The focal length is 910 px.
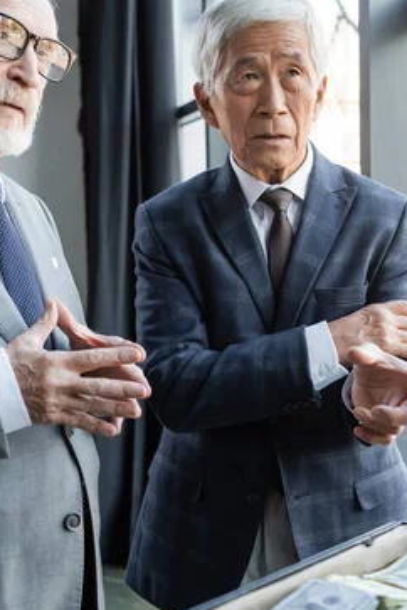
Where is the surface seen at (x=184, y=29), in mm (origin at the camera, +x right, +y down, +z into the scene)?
(-80, -1160, 3865)

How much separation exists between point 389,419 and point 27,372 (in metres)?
0.53

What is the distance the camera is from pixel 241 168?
1611 millimetres

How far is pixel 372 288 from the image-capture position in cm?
153

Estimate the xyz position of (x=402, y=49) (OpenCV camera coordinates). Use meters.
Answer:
(0.48, -0.61, 2.18)

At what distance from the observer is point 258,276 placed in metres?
1.52

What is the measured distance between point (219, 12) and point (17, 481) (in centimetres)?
84

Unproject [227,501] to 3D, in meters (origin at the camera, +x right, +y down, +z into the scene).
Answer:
(0.04, 0.33, 1.49)

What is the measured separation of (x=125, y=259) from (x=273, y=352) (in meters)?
2.52

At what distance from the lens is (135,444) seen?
375 cm

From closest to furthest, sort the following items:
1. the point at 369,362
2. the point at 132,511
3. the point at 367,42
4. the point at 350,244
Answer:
the point at 369,362, the point at 350,244, the point at 367,42, the point at 132,511

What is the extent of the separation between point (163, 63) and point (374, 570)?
3.05m

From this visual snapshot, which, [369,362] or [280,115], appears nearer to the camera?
[369,362]

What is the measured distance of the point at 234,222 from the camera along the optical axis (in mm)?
1557

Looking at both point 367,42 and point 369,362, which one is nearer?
point 369,362

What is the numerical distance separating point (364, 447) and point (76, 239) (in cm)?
301

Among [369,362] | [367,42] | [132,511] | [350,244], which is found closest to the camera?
[369,362]

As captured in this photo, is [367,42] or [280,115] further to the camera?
[367,42]

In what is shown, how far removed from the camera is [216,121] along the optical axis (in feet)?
5.39

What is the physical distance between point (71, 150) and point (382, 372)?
10.3 ft

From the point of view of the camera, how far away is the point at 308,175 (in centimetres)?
159

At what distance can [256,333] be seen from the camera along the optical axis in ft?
4.96

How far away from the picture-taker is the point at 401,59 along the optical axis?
2.18 m
